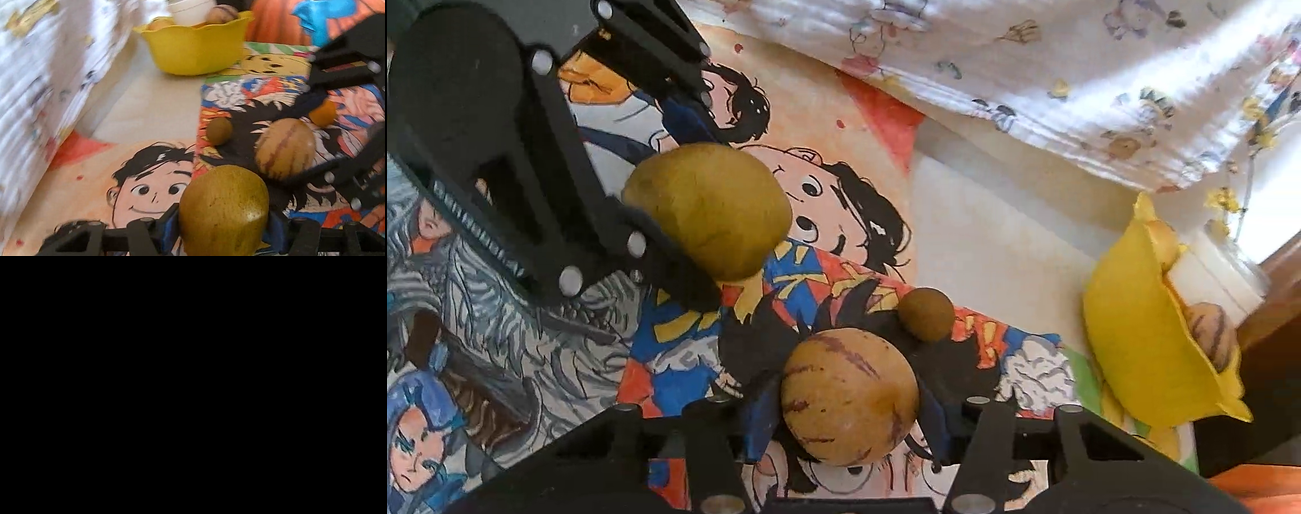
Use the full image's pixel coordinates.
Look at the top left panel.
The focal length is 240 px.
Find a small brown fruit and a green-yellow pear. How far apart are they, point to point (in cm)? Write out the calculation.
Small brown fruit: at (219, 130), depth ≈ 23.9 cm
Green-yellow pear: at (225, 219), depth ≈ 11.6 cm
Gap across the image ≈ 5.4 cm
Depth gap = 23.9 − 11.6 = 12.3 cm
Distance = √(gap across the image² + depth gap²) = √(5.4² + 12.3²) = 13.4 cm
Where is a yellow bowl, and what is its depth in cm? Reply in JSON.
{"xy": [194, 49], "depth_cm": 34.5}
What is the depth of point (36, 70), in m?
0.135
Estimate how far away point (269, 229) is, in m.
0.125
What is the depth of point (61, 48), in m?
0.167
